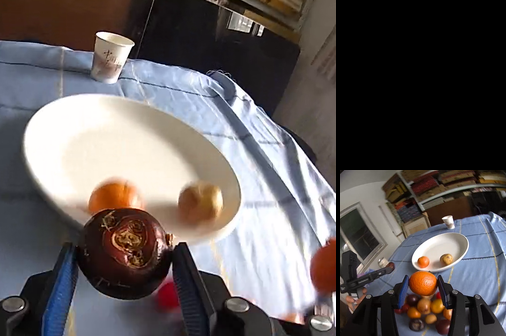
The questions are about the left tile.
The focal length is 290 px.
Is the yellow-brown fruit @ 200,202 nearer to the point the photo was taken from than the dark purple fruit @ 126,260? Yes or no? no
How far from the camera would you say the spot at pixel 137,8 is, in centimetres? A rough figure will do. It's roughly 120 cm from the lens.
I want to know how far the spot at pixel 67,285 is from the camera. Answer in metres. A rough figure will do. About 0.10 m.
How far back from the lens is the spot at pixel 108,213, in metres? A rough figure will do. Around 0.12 m.
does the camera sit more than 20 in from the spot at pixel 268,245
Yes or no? no
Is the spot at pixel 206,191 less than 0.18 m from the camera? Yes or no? no
